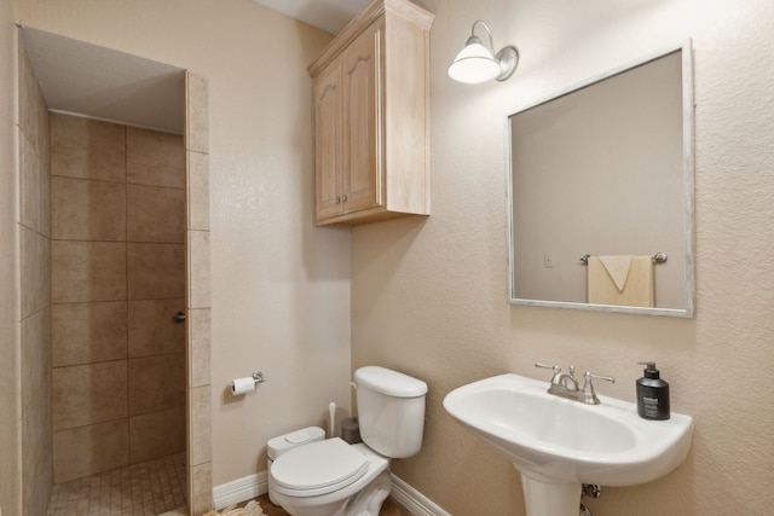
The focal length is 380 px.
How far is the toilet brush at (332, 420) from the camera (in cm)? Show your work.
Edges: (332, 401), (332, 437)
Actual span across the line of sight ≈ 21.0 cm
Apparent span = 437 - 401 = 36 px
Distance from the camera = focal length * actual span / apparent span = 380 * 21.0 / 36 = 221.7 cm
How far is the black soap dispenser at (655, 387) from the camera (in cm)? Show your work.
Edges: (651, 361), (654, 420)
Actual span across the line of sight ≈ 15.9 cm
Apparent span = sqrt((654 - 651)^2 + (420 - 361)^2) = 59 px
Distance from the camera = focal length * actual span / apparent span = 380 * 15.9 / 59 = 102.4 cm
